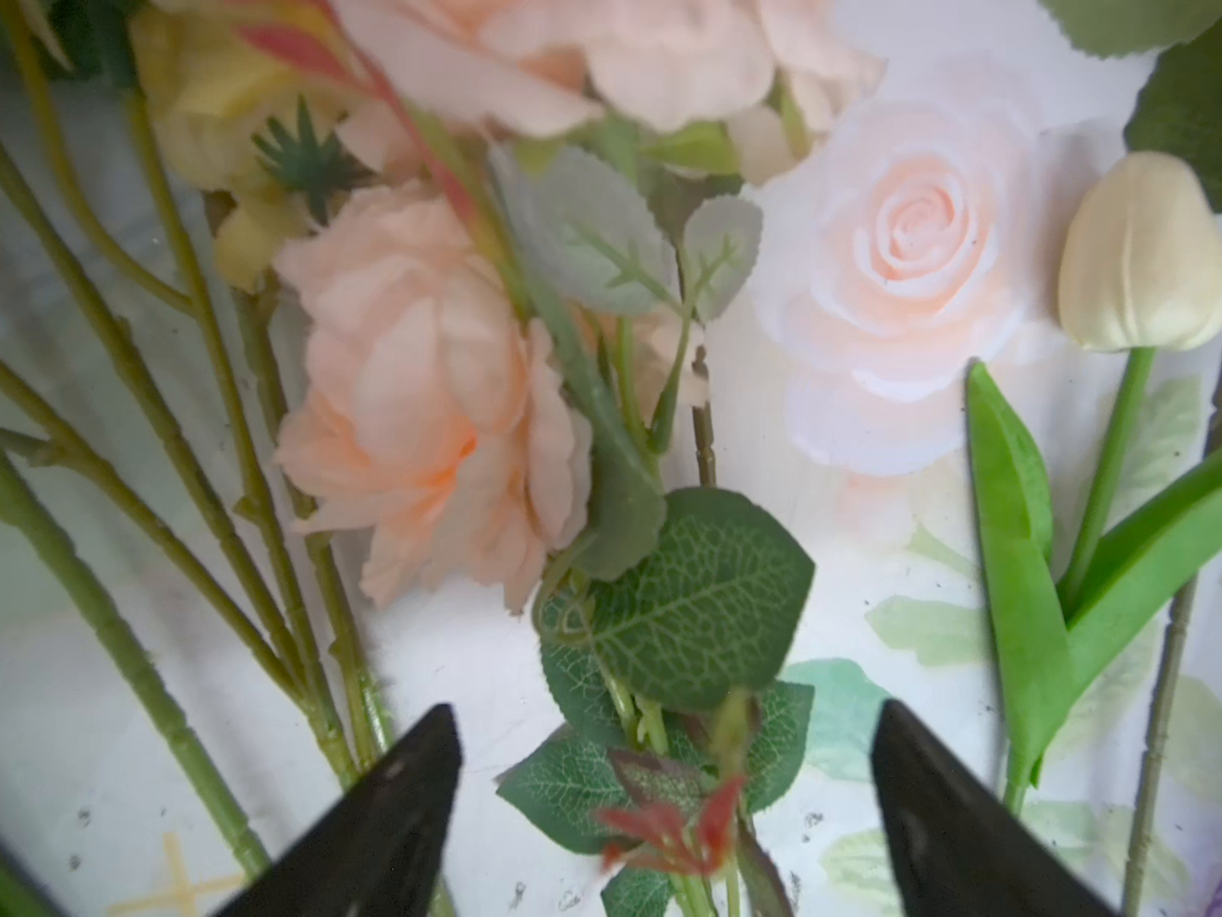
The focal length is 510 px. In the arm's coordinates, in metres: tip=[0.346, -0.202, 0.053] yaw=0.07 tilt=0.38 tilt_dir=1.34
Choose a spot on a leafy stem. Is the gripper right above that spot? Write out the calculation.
Leafy stem: at (670, 636)
Where the gripper would land: (654, 627)
Offset right in the image ≈ -0.002 m
Offset up in the image ≈ 0.026 m
Image right, in the arm's axes = (cos(yaw), sin(yaw)) = (cos(0.07), sin(0.07)) = (0.998, 0.070)
Image up, in the arm's axes = (-sin(yaw), cos(yaw)) = (-0.070, 0.998)
Move = offset right · image right + offset up · image up = -0.002 · (0.998, 0.070) + 0.026 · (-0.070, 0.998) = (-0.004, 0.026) m
New position = tip + move = (0.346, -0.202) + (-0.004, 0.026) = (0.342, -0.176) m
Distance to move = √((-0.004)² + 0.026²) = 0.026 m
Lined up (within 0.02 m)? 0.026 ≥ 0.02, so no
